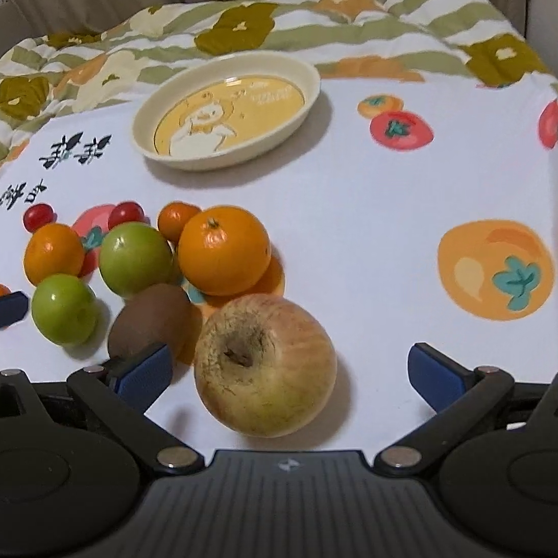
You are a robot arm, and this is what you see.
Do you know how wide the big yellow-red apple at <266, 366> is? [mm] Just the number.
71

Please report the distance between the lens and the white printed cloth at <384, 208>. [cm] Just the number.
27.8

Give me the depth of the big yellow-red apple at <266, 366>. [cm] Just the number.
16.3

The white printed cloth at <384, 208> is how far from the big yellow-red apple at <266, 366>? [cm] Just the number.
16.5

